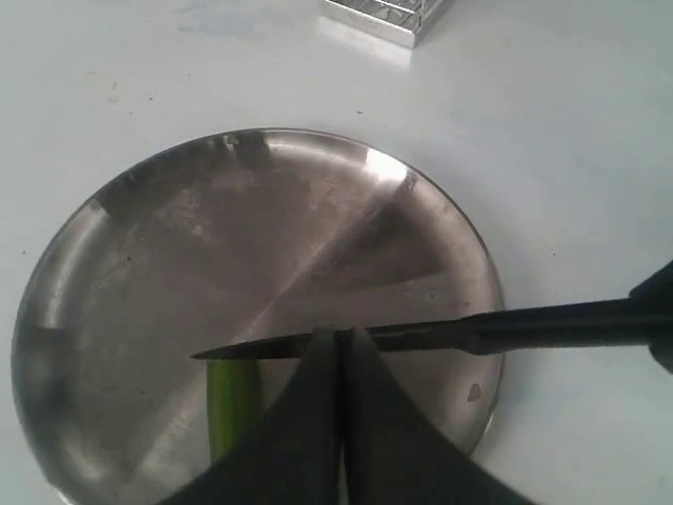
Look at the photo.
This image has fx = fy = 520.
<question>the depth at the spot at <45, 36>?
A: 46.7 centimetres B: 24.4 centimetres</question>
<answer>A</answer>
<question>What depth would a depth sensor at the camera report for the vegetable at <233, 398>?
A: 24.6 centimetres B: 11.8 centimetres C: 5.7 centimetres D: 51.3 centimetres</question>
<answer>A</answer>
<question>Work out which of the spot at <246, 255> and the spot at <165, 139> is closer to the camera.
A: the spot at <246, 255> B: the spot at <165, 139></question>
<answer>A</answer>
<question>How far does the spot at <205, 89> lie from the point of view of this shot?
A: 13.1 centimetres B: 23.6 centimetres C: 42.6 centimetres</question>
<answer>C</answer>
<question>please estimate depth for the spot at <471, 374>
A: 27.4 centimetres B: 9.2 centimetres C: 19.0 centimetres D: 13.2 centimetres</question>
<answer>A</answer>
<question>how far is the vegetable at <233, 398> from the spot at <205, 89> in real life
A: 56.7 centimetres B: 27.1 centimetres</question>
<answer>B</answer>
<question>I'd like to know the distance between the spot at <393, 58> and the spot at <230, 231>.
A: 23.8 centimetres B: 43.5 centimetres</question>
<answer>A</answer>
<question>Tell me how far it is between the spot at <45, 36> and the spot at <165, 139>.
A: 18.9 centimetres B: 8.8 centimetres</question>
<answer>A</answer>
